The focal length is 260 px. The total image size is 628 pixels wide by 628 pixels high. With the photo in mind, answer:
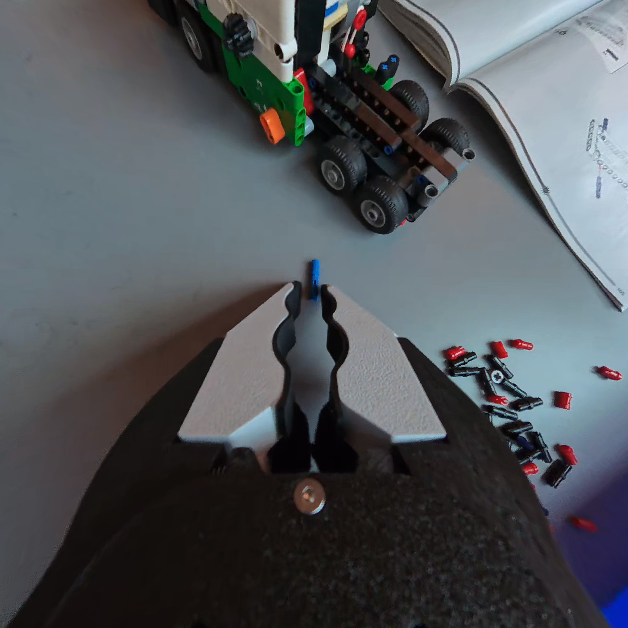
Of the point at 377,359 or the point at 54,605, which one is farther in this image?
the point at 377,359

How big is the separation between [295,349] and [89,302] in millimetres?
114

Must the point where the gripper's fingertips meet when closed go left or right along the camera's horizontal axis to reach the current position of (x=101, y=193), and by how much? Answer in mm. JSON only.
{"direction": "left", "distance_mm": 121}

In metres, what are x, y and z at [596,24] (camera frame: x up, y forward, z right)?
(0.203, 0.185, 0.198)

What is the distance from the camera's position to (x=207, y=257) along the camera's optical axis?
0.15 metres

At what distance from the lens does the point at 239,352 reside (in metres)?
0.09

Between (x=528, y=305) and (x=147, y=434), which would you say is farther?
(x=528, y=305)

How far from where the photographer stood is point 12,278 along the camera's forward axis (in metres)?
0.14

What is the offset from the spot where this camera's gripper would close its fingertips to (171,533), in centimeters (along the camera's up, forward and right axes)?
(-5.3, -10.7, -2.3)

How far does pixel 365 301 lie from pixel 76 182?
0.18 meters

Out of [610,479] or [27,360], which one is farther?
[610,479]

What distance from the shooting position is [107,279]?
0.475 feet

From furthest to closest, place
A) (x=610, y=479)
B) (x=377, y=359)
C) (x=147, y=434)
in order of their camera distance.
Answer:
(x=610, y=479) → (x=377, y=359) → (x=147, y=434)

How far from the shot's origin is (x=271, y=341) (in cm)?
9.3

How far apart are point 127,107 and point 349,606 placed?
24.0cm

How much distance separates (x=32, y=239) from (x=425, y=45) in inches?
10.72

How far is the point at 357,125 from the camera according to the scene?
0.473 ft

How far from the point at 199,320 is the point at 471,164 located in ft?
0.67

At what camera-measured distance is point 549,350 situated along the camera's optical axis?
16.5 cm

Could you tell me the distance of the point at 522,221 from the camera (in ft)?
0.58

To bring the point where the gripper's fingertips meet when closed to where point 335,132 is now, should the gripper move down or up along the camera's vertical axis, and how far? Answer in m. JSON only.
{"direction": "up", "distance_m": 0.090}

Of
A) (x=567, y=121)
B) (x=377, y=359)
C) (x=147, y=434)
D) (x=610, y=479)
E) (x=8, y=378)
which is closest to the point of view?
(x=147, y=434)

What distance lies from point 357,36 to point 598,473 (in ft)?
0.94

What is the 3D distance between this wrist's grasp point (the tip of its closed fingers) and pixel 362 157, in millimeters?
75

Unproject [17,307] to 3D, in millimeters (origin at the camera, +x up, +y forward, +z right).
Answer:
(3, 138, -155)

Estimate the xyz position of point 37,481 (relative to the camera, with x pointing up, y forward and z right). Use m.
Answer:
(-0.081, 0.127, -0.133)

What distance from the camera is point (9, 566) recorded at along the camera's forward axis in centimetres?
12.0
